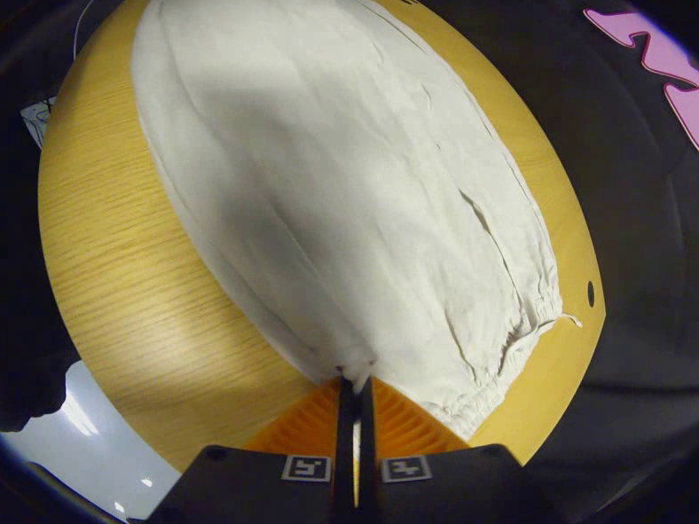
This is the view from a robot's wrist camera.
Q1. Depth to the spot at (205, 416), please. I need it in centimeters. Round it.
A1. Depth: 10 centimeters.

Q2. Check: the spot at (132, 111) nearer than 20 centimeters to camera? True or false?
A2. True

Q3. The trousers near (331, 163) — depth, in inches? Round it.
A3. Around 6 inches.

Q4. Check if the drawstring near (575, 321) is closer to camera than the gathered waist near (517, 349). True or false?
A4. False

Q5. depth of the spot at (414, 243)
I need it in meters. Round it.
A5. 0.16 meters, roughly.

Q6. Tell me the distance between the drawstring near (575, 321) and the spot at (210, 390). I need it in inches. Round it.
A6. Roughly 18 inches in a straight line.

